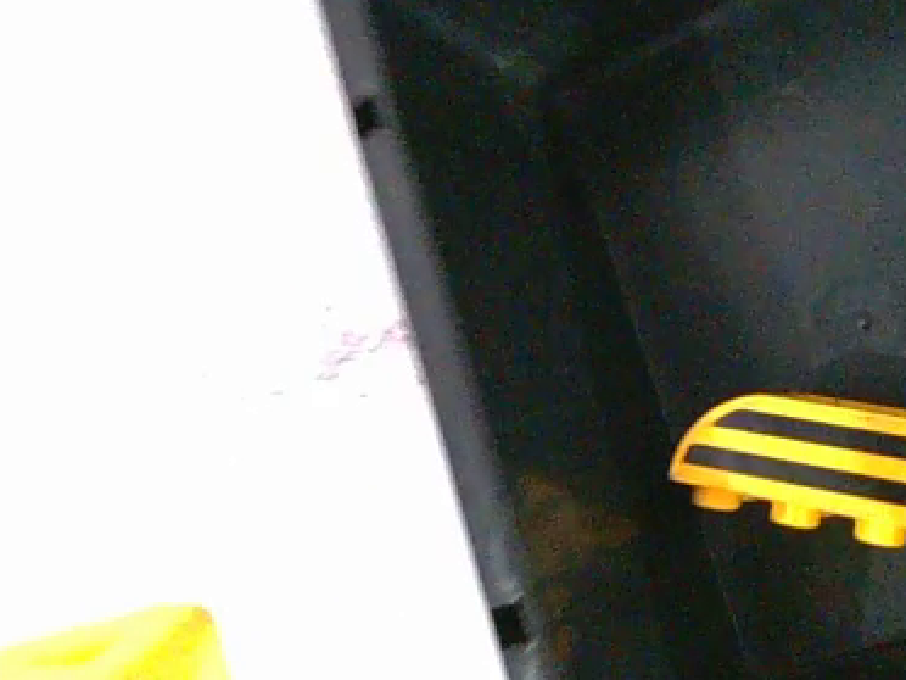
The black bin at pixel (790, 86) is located 15.3 centimetres from the end effector's fingertips.
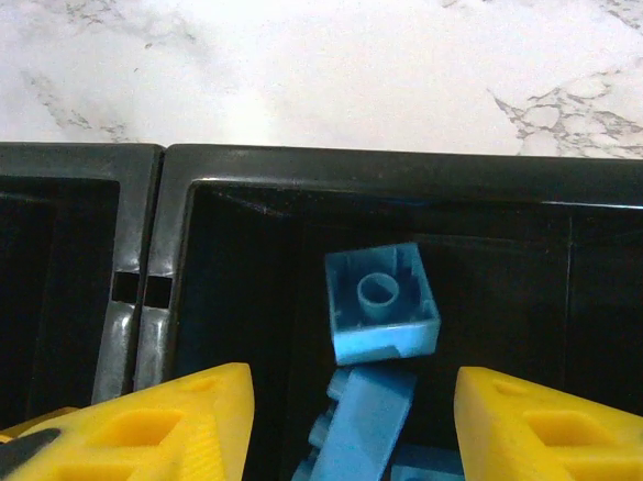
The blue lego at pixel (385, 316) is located 4.7 centimetres from the end effector's fingertips.
